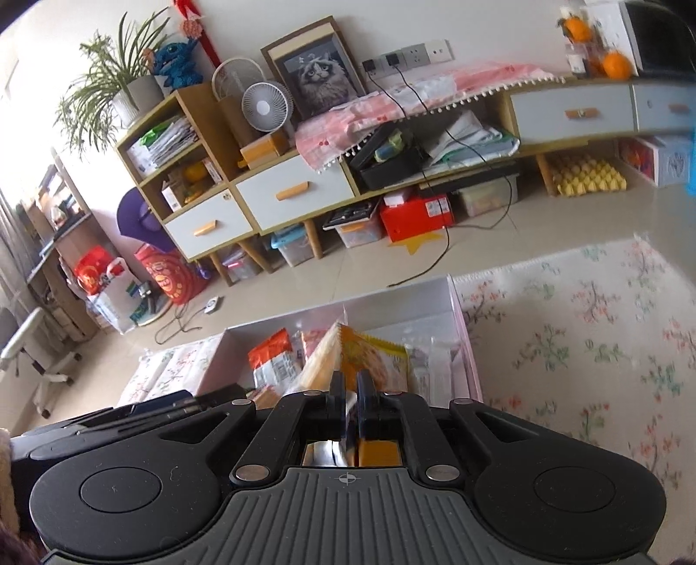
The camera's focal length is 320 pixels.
- Do you think the yellow-orange sachet or point (462, 151) is closer to the camera?
- The yellow-orange sachet is nearer the lens.
- Give a pixel on the orange-and-white packet, and its distance along the optical axis in millimeters.
- (272, 361), 284 millimetres
- What's the distance from my viewpoint to point (357, 320)?
- 310 millimetres or so.
- Camera-to-box at pixel (461, 330) range?
- Roughly 227 millimetres.
